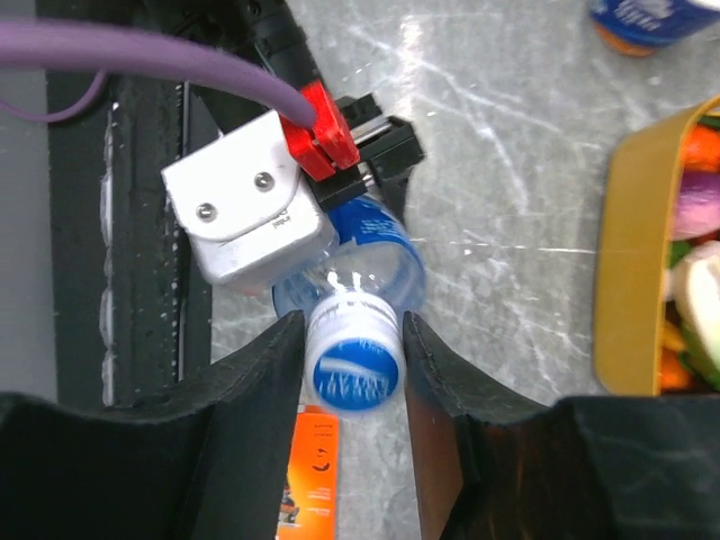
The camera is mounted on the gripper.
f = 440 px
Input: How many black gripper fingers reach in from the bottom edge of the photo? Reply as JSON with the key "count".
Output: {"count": 2}
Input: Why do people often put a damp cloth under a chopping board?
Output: It stops the board from sliding around while they cut.
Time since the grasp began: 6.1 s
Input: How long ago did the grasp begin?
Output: 6.1 seconds
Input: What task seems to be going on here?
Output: Opening or closing a bottle
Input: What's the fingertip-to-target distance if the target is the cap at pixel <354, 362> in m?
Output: 0.025 metres
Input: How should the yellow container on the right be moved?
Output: Hold it by its sides and keep it level so the contents don't spill out.
